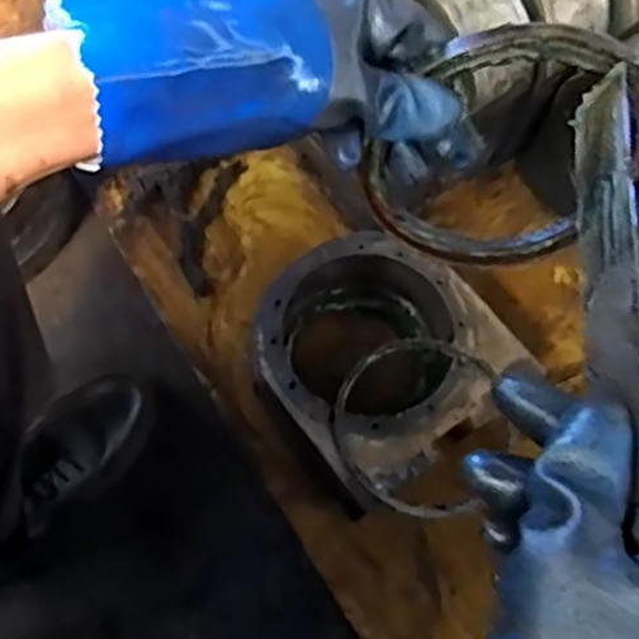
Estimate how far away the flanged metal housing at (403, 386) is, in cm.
80.3
